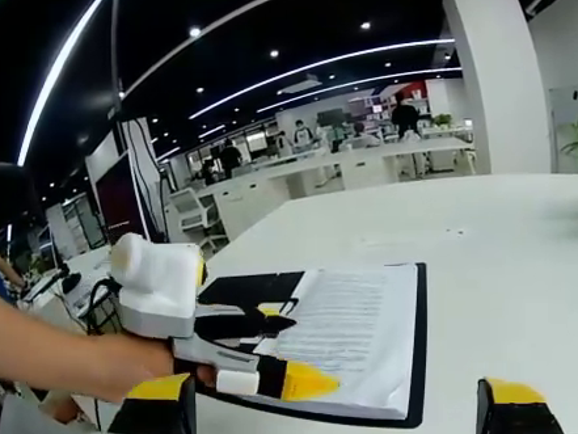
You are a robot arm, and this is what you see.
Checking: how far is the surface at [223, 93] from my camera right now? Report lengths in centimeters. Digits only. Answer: 525.1
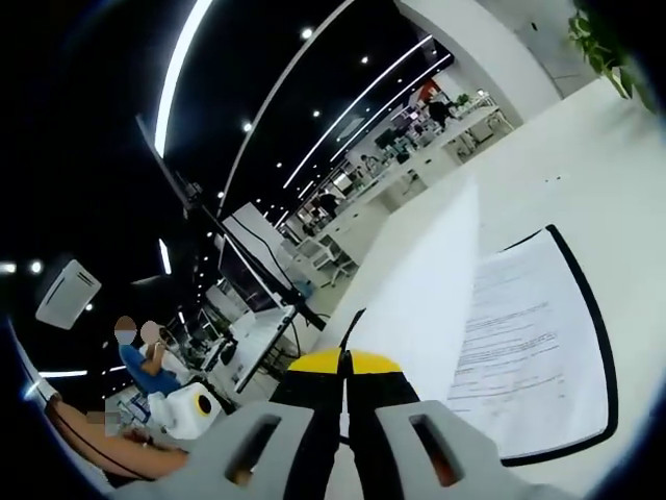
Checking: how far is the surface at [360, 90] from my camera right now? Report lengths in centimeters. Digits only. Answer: 392.5
